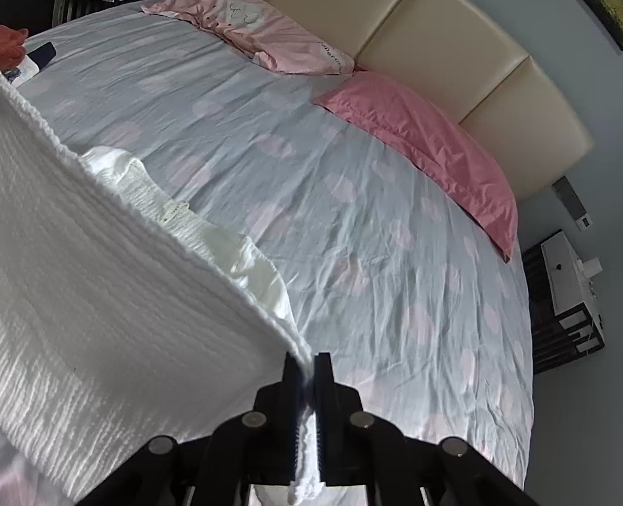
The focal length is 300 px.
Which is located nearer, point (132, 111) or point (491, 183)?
point (132, 111)

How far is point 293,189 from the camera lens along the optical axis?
0.499 m

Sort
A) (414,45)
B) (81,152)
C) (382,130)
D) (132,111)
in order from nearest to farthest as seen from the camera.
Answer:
(81,152)
(132,111)
(382,130)
(414,45)

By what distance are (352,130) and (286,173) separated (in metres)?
0.305

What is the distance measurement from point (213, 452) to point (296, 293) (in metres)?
0.343

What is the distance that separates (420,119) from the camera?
2.528 feet

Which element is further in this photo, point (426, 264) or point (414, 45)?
point (414, 45)

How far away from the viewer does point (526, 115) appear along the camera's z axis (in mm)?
848

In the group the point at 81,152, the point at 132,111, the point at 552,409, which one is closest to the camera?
the point at 81,152

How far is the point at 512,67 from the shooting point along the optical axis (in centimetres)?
76.1

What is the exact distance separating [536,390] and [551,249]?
2.392ft

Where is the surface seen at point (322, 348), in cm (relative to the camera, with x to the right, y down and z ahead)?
(1.4, 12.1, 37.0)

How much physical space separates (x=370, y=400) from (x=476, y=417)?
25.8 centimetres

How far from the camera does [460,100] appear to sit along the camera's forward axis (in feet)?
3.093

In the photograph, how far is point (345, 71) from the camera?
0.944 m

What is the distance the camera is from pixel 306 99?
0.709m

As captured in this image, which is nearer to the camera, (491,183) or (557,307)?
(491,183)

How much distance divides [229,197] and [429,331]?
0.394 meters

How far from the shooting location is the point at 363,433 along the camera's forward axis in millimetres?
66

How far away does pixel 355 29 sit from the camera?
2.938 feet

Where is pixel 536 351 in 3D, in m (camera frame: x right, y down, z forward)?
(1.087, 0.445, 1.091)

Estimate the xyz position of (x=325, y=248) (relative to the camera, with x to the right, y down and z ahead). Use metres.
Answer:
(0.021, -0.007, 0.464)
